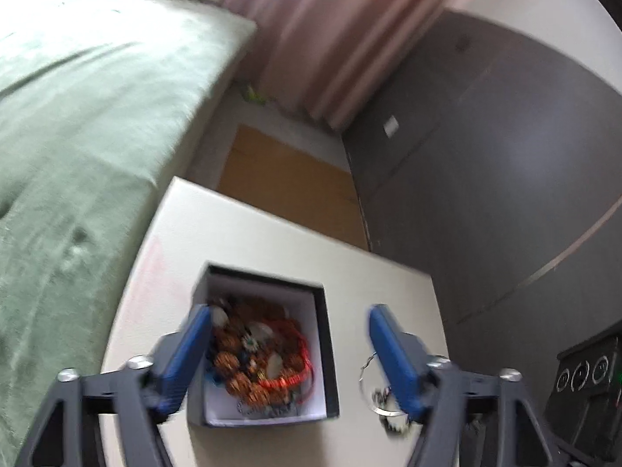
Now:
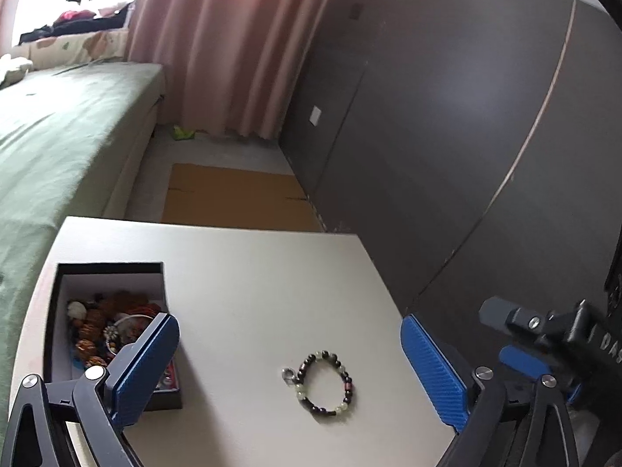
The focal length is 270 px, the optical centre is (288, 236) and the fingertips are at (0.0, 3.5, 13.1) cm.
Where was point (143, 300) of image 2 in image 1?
[281, 313]
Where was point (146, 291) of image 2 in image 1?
[281, 302]
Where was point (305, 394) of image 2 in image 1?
[385, 414]
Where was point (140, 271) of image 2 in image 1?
[291, 288]
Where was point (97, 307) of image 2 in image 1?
[236, 313]
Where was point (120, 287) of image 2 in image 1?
[258, 294]
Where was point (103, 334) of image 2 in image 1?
[242, 345]
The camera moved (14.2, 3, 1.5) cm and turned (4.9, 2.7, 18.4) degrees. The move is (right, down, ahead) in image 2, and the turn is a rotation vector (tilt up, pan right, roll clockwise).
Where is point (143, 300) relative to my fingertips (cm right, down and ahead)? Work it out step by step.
Match in image 1: (281, 313)
Lens distortion: too large to triangulate
Depth ~ 22.1 cm
Right of the camera ~ -13.5 cm
Down from the camera ~ 6.0 cm
From the fingertips = (right, down, depth) - fingertips = (-13.5, 6.0, 22.1) - (0.0, 3.5, 13.1) = (-13.5, 2.5, 9.0) cm
If I closed now, would that point be between the fingertips? no
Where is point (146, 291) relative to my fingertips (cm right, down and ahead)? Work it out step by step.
Match in image 1: (281, 302)
Lens distortion: too large to triangulate
Depth ~ 22.3 cm
Right of the camera ~ -13.3 cm
Down from the camera ~ 5.1 cm
From the fingertips = (right, down, depth) - fingertips = (-13.3, 5.1, 22.3) - (0.0, 3.5, 13.1) = (-13.3, 1.6, 9.2) cm
If I closed now, would that point be between the fingertips? no
